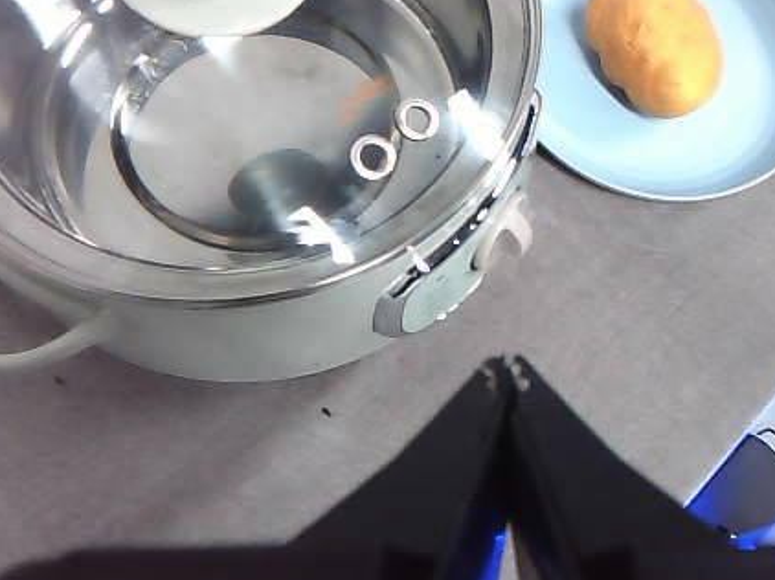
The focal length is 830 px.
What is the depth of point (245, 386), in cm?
40.4
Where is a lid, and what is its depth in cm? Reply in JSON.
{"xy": [224, 30], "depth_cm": 28.8}
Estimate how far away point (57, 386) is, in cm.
39.5
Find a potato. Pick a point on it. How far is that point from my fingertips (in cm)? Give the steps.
Where the fingertips would meet: at (505, 384), depth ≈ 13.3 cm
Potato: at (649, 30), depth ≈ 44.3 cm
Forward = object depth - fingertip depth = 44.3 - 13.3 = 31.0 cm
Right of the fingertips ≈ 7.6 cm
Down from the fingertips ≈ -12.6 cm
Distance = √(forward² + right² + down²) = √(31.0² + 7.6² + (-12.6)²) = 34.3 cm
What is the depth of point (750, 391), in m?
0.433
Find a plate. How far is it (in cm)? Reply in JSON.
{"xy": [709, 151], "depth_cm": 47.8}
